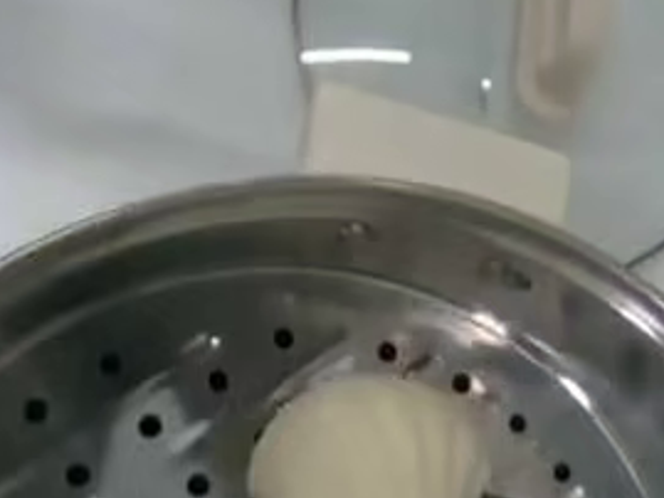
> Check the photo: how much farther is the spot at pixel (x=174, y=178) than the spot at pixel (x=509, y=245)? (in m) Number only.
0.183
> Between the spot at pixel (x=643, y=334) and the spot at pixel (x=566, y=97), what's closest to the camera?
spot at pixel (x=643, y=334)
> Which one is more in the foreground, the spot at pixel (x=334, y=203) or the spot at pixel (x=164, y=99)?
spot at pixel (x=334, y=203)
